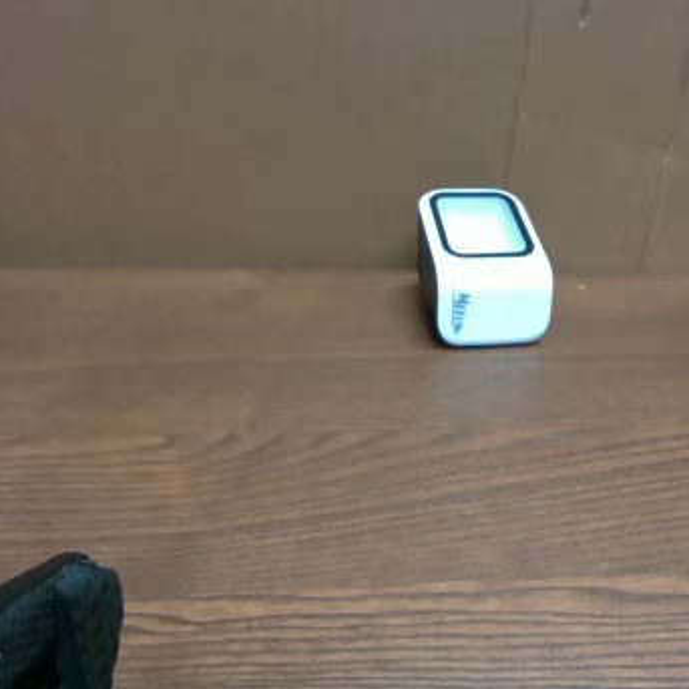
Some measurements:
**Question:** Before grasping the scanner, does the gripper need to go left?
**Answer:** no

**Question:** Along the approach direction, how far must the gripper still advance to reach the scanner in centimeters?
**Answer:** 40 cm forward.

